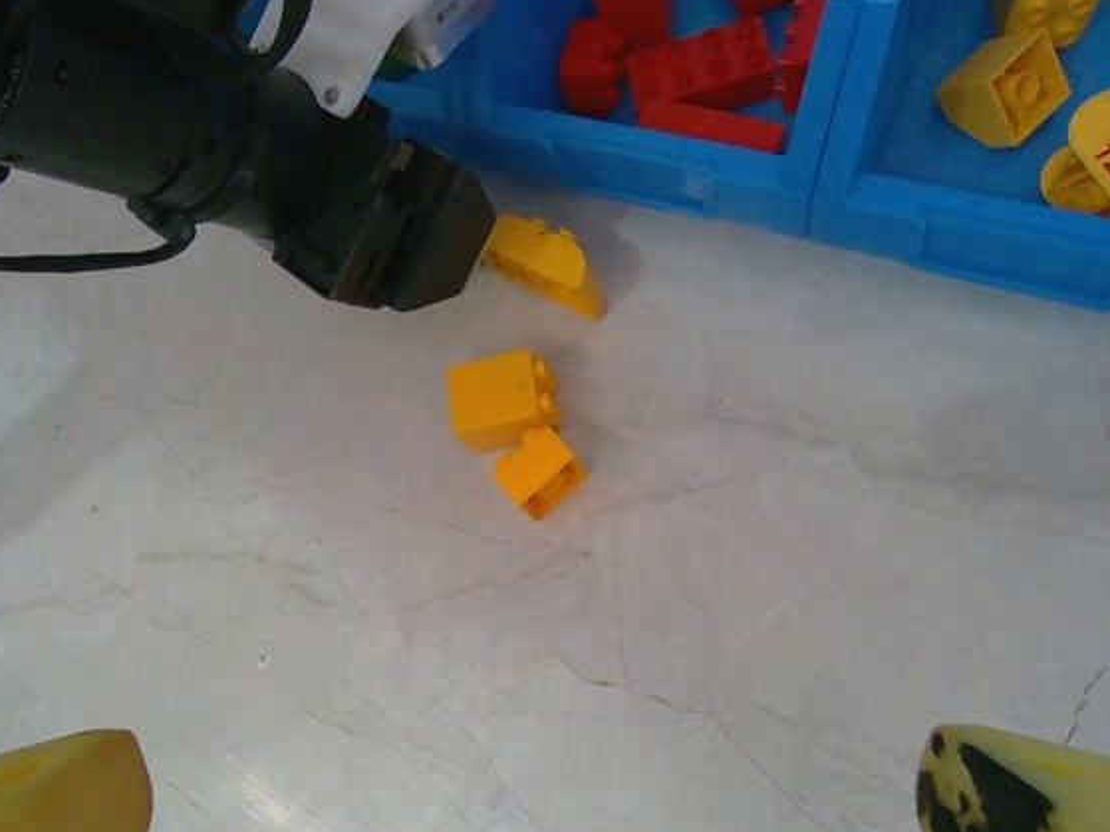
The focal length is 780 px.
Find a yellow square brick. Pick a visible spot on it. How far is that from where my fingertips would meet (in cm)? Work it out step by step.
Where the fingertips would meet: at (531, 769), depth ≈ 9.3 cm
Yellow square brick: at (499, 394), depth ≈ 33.3 cm
Ahead = object depth − fingertip depth = 33.3 − 9.3 = 24.0 cm
Right of the fingertips ≈ -1.0 cm
Down from the fingertips ≈ -7.0 cm
Distance = √(ahead² + right² + down²) = √(24.0² + (-1.0)² + (-7.0)²) = 25.0 cm
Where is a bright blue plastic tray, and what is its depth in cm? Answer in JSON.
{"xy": [914, 193], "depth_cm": 28.3}
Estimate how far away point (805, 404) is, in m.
0.329
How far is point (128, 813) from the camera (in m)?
0.090
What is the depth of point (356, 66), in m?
0.260
